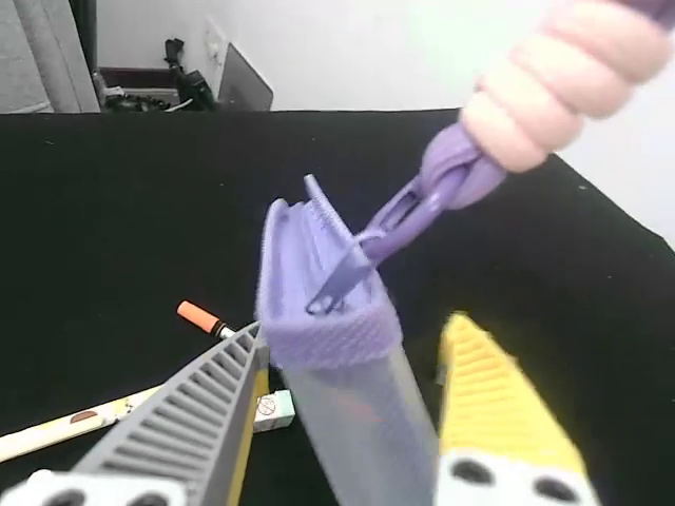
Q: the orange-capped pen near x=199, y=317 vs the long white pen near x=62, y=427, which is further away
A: The orange-capped pen
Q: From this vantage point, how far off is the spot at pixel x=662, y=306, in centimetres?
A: Roughly 45.9 centimetres
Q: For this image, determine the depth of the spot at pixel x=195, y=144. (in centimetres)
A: Roughly 44.2 centimetres
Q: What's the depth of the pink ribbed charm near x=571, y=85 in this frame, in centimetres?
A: Roughly 8.2 centimetres
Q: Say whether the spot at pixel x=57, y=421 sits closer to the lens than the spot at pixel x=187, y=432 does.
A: No
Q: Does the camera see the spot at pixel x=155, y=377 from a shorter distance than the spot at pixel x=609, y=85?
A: No
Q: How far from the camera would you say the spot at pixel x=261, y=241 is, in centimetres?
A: Roughly 37.6 centimetres
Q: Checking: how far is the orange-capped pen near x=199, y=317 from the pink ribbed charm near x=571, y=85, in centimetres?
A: Roughly 26.8 centimetres
